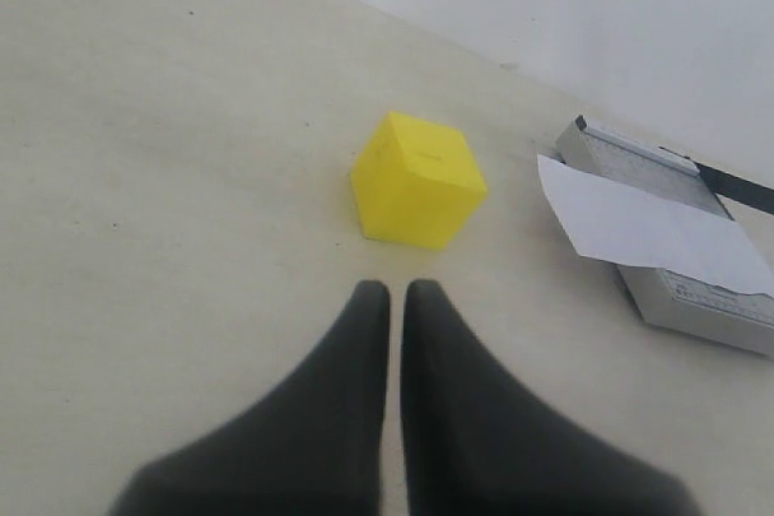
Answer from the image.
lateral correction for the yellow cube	Right 14 millimeters
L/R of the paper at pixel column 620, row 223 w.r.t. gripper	Right
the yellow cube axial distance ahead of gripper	239 millimeters
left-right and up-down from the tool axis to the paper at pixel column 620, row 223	Right 187 millimeters, then down 138 millimeters
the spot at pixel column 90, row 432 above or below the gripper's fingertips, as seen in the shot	Below
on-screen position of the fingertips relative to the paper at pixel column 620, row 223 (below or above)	Below
